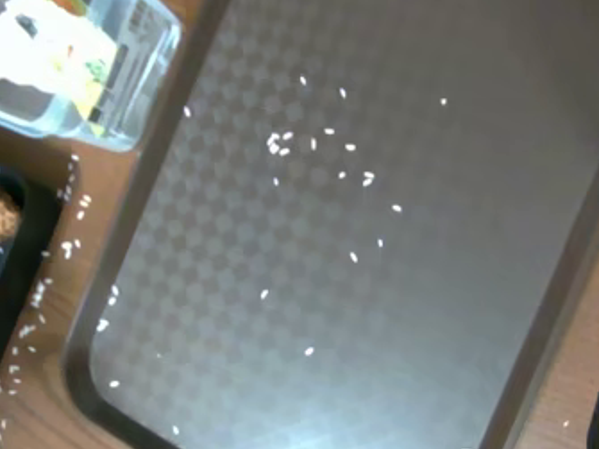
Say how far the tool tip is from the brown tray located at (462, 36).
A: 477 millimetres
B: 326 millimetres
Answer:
B: 326 millimetres
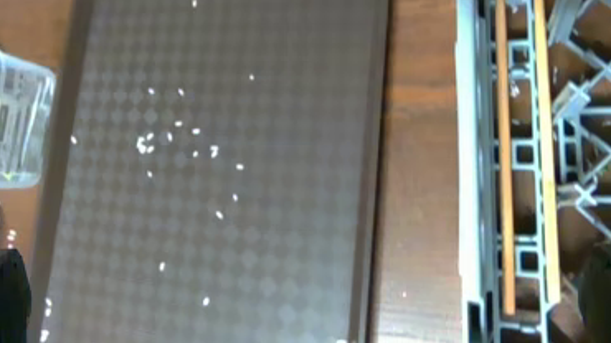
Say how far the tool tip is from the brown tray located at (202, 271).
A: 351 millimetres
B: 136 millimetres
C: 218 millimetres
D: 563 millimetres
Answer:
A: 351 millimetres
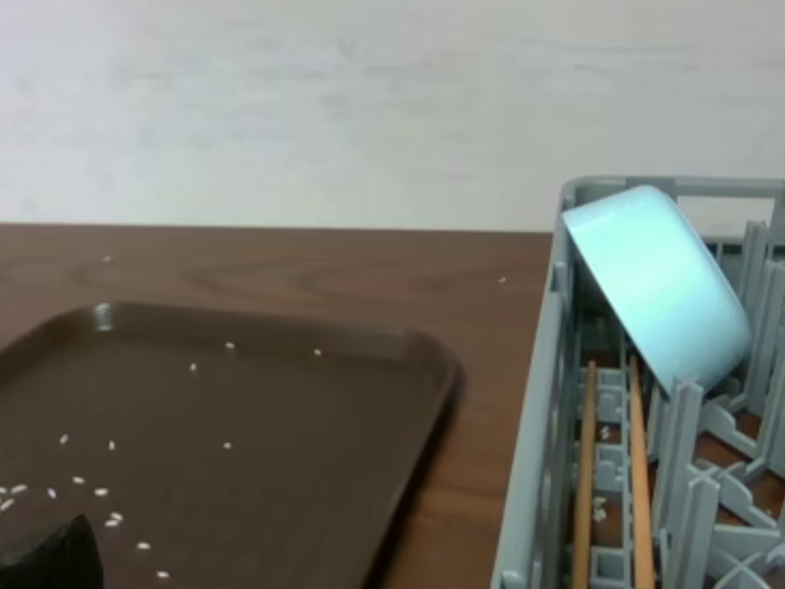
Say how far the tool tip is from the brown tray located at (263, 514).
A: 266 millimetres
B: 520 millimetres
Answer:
A: 266 millimetres
